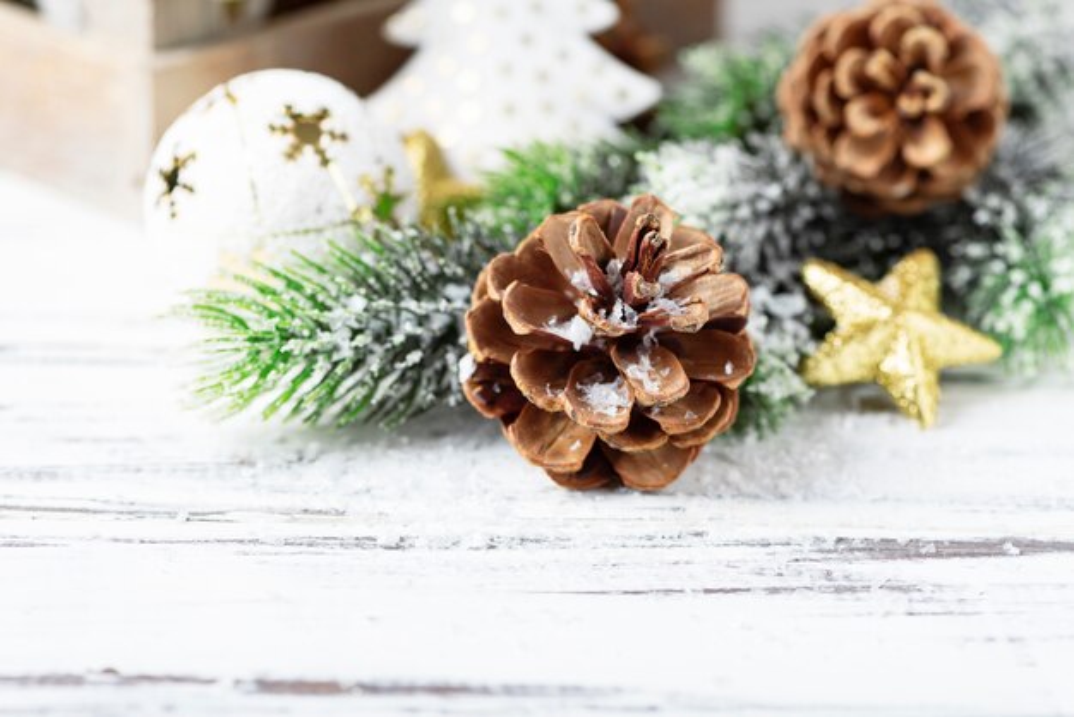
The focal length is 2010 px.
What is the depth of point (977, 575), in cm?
39.2
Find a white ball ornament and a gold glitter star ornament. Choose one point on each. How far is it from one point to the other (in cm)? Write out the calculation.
White ball ornament: pixel (275, 167), depth: about 44.3 cm
Gold glitter star ornament: pixel (892, 333), depth: about 45.7 cm
Offset in the image plane: about 14.3 cm
Depth offset = 45.7 - 44.3 = 1.4 cm
Distance = sqrt(offset in the image plane^2 + depth offset^2) = sqrt(14.3^2 + 1.4^2) = 14.4 cm
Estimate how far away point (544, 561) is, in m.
0.392
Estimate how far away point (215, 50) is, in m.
0.548
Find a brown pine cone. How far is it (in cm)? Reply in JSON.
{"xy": [611, 343], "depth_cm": 40.2}
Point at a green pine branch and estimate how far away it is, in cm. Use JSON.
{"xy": [347, 330], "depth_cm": 42.2}
